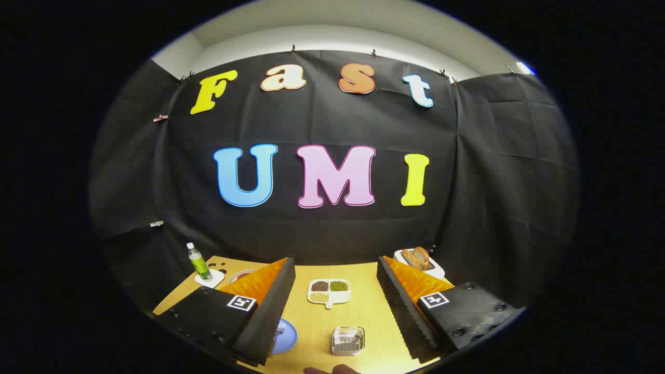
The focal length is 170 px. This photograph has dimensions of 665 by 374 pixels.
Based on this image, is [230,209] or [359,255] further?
[359,255]

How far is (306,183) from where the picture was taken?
741 millimetres

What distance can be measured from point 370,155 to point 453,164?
55.9 centimetres

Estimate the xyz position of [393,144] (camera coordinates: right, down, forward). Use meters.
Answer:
(0.276, -0.279, 0.777)

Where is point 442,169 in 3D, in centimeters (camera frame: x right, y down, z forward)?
(61.0, -16.0, 83.8)

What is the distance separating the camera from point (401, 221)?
2.735ft

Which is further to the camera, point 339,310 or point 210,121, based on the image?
point 210,121

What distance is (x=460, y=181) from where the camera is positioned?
831 millimetres

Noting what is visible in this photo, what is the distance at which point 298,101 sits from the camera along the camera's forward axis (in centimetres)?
68.7

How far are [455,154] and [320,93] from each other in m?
0.88

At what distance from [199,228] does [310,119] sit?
0.89m

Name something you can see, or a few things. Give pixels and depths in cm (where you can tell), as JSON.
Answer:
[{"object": "blue plate", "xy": [286, 336]}, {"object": "white coaster", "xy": [211, 282], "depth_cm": 47.8}, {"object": "yellow wooden table", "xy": [363, 301], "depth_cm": 47.3}, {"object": "green bottle", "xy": [199, 262]}, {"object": "white divided dish", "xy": [329, 291], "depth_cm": 52.3}, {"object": "wire cutlery holder", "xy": [348, 340]}]

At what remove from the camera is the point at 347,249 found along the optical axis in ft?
2.65

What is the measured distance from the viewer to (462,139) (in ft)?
2.62

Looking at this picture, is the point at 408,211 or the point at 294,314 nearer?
the point at 294,314

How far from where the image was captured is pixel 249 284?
0.285 feet

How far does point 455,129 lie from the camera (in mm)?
823

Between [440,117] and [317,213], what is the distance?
3.147 feet
